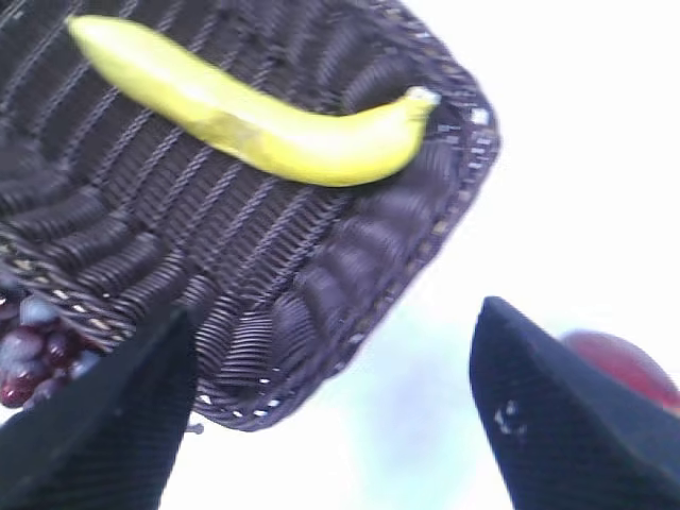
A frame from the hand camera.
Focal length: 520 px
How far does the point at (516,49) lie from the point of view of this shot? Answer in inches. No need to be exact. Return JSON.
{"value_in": 11}
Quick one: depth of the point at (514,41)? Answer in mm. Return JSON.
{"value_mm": 286}
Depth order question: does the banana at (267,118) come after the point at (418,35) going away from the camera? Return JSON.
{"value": true}
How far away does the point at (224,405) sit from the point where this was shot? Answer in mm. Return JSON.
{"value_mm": 216}
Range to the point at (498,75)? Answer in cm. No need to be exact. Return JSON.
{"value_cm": 29}
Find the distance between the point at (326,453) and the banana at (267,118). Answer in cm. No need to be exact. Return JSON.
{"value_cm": 20}
